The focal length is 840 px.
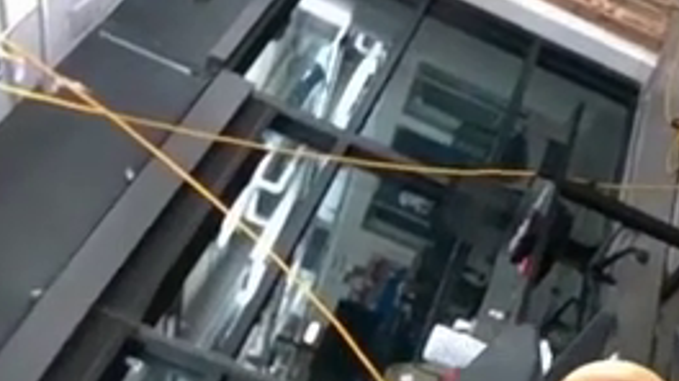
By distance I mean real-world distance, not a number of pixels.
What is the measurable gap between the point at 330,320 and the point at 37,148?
57.02 inches

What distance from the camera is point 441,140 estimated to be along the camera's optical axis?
4.687 meters

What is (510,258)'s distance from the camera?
2998mm

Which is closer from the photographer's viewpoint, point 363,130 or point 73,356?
point 73,356

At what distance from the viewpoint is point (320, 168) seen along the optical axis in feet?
14.372

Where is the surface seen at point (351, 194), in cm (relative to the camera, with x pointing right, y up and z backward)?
(7.6, -2.1, -433.1)

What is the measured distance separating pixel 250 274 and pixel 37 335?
930 millimetres

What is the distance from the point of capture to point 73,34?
13.738 ft

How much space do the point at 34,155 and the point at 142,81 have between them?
626 millimetres

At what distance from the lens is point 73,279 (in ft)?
12.007

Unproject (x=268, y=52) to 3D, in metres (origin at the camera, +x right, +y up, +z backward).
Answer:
(-0.351, 0.737, -4.712)

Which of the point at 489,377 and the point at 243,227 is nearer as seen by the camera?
the point at 489,377

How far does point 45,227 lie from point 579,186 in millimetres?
2207

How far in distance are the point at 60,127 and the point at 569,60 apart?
2899 mm

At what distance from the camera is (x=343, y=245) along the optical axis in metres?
4.180

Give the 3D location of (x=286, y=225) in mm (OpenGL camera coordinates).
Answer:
(-232, -170, -4185)

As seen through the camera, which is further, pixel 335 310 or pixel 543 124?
pixel 543 124

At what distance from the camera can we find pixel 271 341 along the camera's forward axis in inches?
153.62

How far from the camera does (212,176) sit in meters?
4.178

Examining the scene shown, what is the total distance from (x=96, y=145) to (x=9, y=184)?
0.388 metres

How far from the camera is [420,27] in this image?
508.5 cm

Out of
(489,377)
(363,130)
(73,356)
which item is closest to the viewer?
(489,377)

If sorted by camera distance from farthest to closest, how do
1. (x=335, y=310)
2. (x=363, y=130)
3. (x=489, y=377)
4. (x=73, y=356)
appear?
(x=363, y=130) → (x=335, y=310) → (x=73, y=356) → (x=489, y=377)
